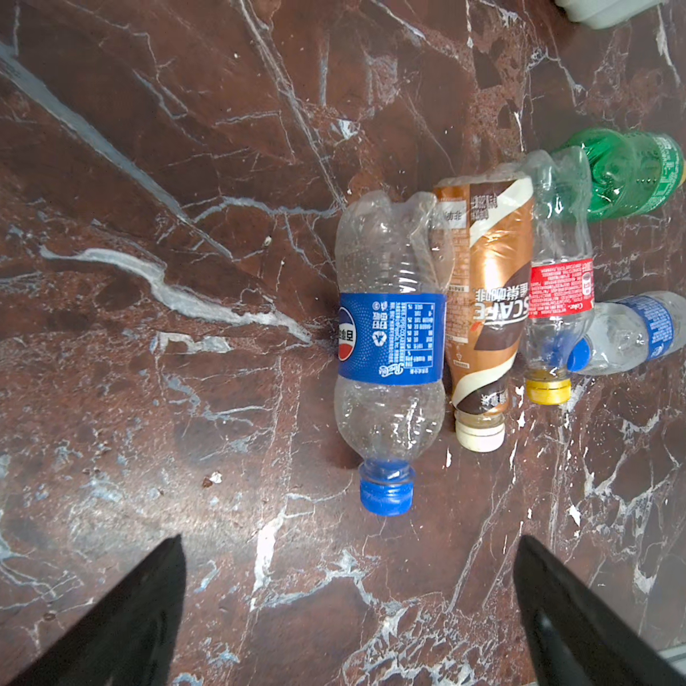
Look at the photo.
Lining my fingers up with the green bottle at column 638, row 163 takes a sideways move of eight inches right.
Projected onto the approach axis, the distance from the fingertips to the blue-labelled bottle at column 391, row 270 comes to five inches.
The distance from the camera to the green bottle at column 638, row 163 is eleven inches.
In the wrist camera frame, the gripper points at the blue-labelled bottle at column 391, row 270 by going up.
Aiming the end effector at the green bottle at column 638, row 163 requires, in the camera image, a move up.
